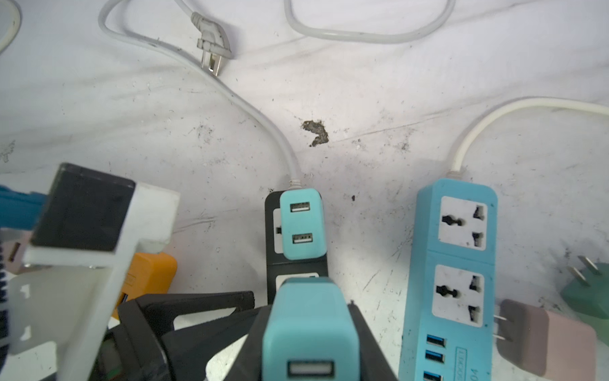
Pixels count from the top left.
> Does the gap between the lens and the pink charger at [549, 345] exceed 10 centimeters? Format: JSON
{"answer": true}
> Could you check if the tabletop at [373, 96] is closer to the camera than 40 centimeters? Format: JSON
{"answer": true}
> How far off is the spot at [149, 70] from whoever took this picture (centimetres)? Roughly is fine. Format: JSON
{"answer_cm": 27}
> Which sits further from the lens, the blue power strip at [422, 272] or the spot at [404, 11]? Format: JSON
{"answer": "spot at [404, 11]"}
